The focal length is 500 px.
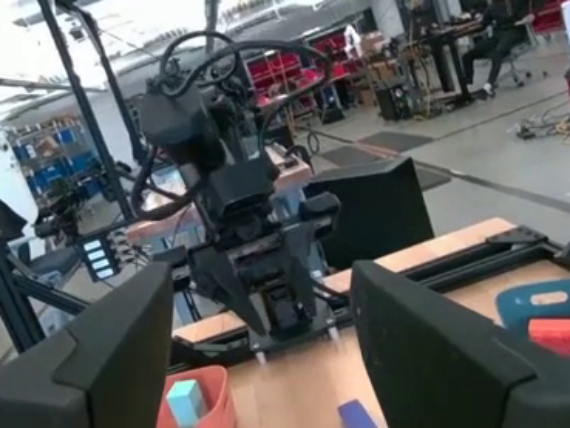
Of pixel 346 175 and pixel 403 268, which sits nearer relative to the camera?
pixel 403 268

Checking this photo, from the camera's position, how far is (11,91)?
15.089ft

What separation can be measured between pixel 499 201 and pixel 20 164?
4204mm

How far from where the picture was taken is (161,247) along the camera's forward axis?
1.952 meters

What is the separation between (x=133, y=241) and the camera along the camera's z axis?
6.293 ft

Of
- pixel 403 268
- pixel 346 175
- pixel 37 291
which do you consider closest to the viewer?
pixel 37 291

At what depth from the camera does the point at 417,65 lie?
5.877 metres

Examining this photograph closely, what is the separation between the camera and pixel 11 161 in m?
4.532

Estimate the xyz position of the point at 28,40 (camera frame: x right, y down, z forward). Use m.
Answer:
(-2.463, -1.664, 4.469)

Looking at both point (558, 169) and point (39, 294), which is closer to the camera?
point (39, 294)

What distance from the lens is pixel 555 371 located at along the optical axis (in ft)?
0.213

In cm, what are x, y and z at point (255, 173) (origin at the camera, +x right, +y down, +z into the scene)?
(-2.8, -3.7, 45.2)

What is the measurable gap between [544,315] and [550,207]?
8.615 feet

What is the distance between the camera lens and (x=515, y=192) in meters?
3.277

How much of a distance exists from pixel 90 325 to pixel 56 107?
215.45 inches

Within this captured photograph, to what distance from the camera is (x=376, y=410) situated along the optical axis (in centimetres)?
54.6

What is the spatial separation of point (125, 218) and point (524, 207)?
2.234 meters

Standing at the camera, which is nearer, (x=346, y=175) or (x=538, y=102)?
(x=346, y=175)

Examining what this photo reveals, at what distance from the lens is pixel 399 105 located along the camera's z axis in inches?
237.01

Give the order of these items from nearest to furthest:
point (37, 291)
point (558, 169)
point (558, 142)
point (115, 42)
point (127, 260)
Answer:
point (37, 291) → point (127, 260) → point (558, 169) → point (558, 142) → point (115, 42)

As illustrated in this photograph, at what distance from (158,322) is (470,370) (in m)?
0.048

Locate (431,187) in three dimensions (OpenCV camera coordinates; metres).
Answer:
(1.067, -0.199, 3.847)

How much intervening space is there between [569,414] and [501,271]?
72.6 centimetres
